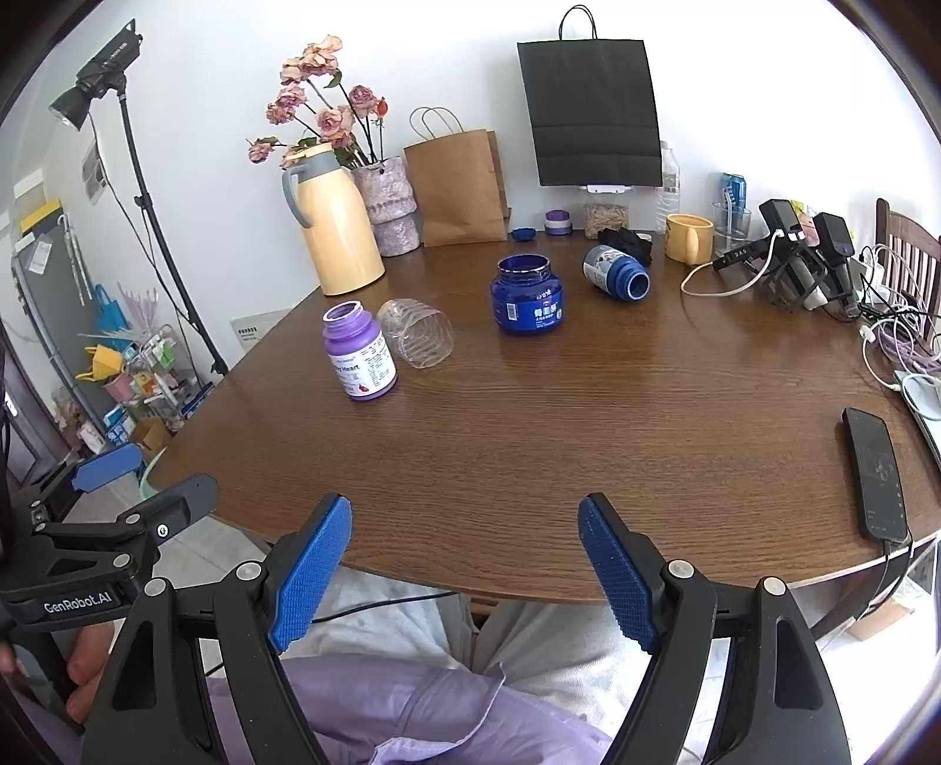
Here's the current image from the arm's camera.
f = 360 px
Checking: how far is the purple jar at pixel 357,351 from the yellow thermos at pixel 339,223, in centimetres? 39.3 centimetres
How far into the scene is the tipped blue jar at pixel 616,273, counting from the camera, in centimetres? 42.8 centimetres
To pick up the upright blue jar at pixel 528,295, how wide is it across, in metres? 0.086 metres
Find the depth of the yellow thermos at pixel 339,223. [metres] 0.593 metres
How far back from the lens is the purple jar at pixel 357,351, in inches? 13.8 inches
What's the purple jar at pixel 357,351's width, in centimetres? 6.2 centimetres
